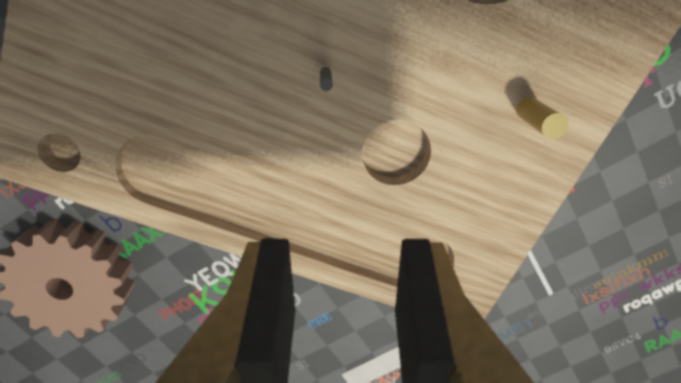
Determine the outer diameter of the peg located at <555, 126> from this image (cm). 0.9 cm
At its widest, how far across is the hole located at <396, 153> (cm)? 2.6 cm
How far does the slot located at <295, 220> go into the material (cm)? 0.6 cm
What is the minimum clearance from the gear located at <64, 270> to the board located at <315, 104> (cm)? 1.5 cm
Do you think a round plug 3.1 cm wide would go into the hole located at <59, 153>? No
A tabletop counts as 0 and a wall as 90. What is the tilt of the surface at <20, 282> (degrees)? 0 deg
